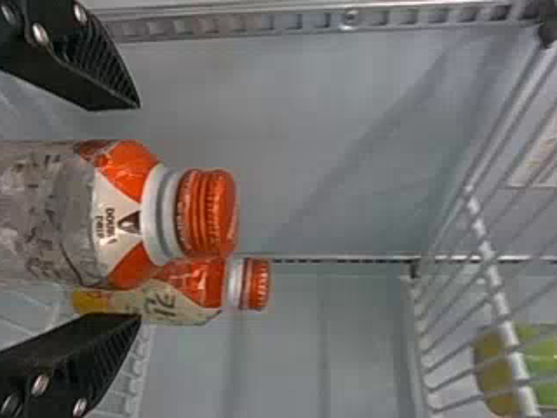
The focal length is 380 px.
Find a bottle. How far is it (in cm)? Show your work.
Pixel: (202, 286)
Endpoints: (72, 292), (268, 292)
Size in the image = 268 - 72 = 196 px
Physical size: about 12.7 cm
Depth = focal length * physical size / size in the image = 380 * 12.7 / 196 = 24.6 cm
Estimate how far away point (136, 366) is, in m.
0.378
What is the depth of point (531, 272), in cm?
39.5
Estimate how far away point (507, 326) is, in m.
0.217
